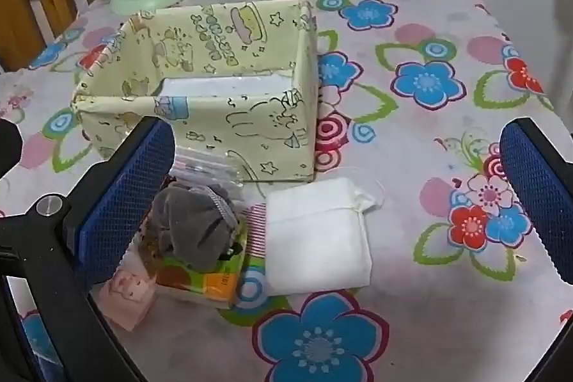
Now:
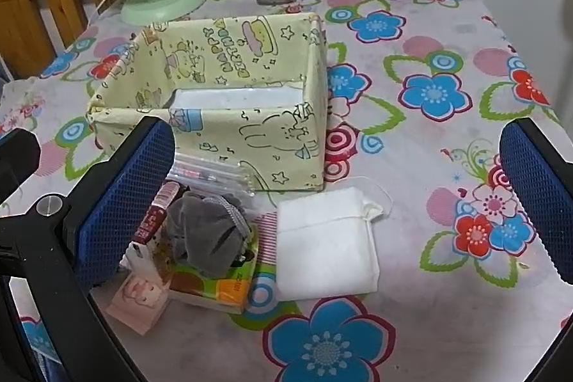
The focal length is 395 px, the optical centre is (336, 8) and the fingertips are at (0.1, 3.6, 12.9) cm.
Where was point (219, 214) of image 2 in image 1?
[206, 205]
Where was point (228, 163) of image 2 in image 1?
[215, 153]
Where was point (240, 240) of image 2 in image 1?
[227, 232]
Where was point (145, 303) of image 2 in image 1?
[132, 298]
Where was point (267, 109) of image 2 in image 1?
[255, 96]
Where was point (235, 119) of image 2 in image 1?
[221, 107]
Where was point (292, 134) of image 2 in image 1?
[281, 122]
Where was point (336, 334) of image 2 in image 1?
[327, 330]
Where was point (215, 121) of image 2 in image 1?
[201, 109]
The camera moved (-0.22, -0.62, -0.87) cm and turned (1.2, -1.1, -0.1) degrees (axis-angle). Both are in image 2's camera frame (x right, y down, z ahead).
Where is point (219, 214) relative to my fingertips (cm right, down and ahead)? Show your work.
In image 1: (206, 205)
Lens distortion: too large to triangulate
Depth by eye ≈ 23.4 cm
Right of the camera ≈ -7.9 cm
Down from the camera ≈ 14.0 cm
Offset = (right, down, depth) - fingertips = (-7.9, 14.0, 23.4) - (0.1, 3.6, 12.9) = (-8.0, 10.4, 10.5) cm
Between the fingers? no
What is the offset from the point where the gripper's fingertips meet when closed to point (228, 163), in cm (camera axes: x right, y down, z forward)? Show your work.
In image 1: (215, 153)
Lens distortion: too large to triangulate
Depth by eye ≈ 29.8 cm
Right of the camera ≈ -8.8 cm
Down from the camera ≈ 12.7 cm
Offset = (right, down, depth) - fingertips = (-8.8, 12.7, 29.8) - (0.1, 3.6, 12.9) = (-8.9, 9.1, 16.9) cm
Between the fingers? no
